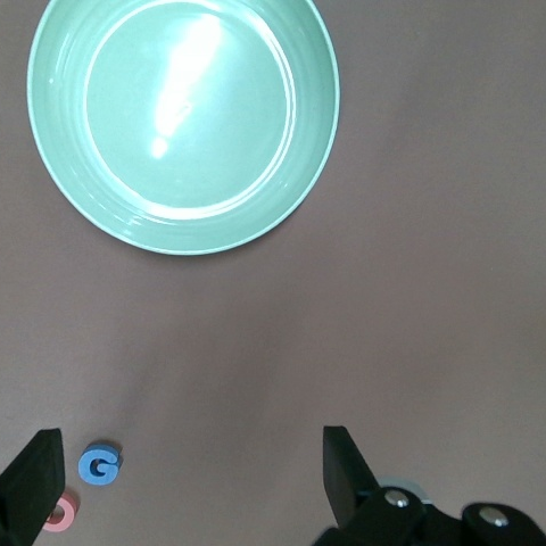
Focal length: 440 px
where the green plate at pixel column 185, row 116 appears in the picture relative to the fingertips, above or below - Above.
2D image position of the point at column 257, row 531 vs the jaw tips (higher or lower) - Lower.
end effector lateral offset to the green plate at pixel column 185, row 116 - Left by 1.3 centimeters.
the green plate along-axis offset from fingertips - 15.8 centimeters.
